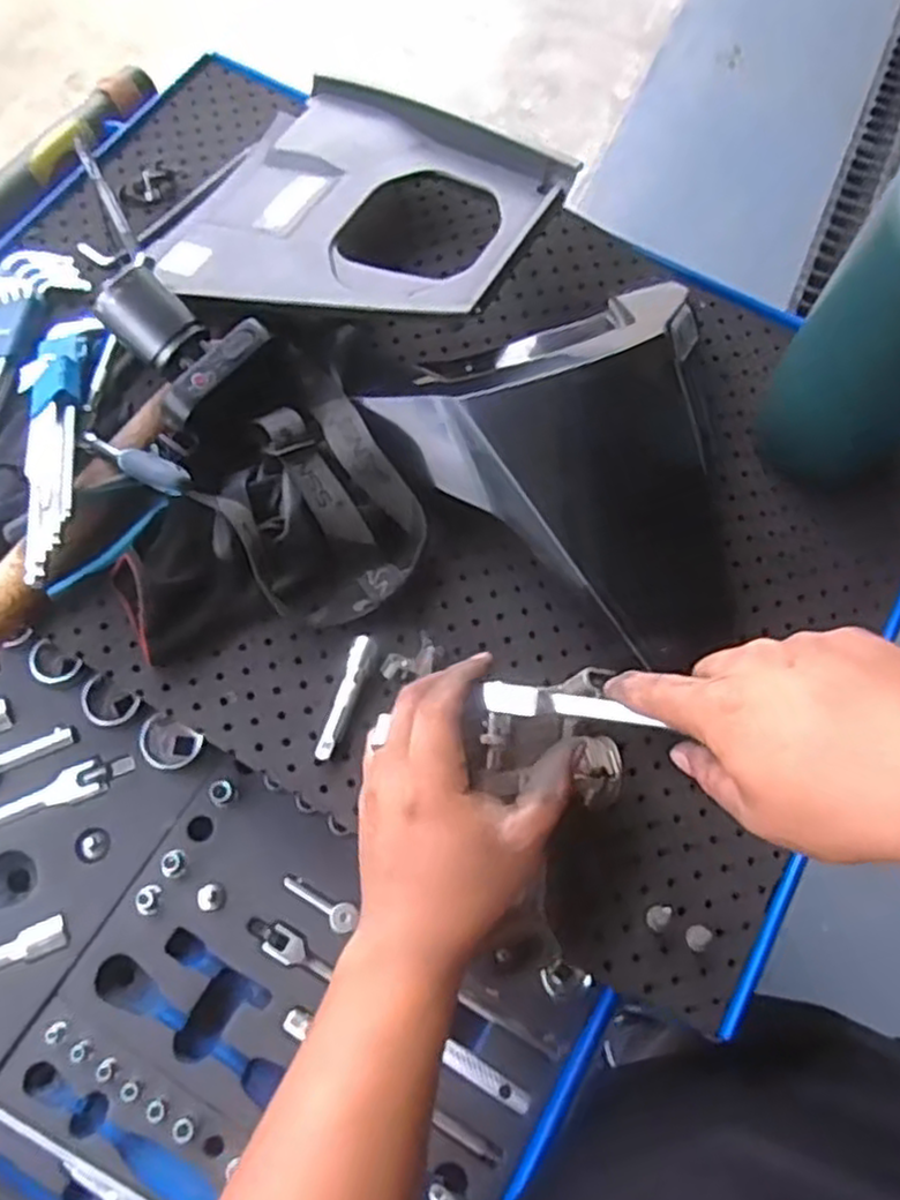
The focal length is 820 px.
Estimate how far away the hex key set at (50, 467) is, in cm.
50.9
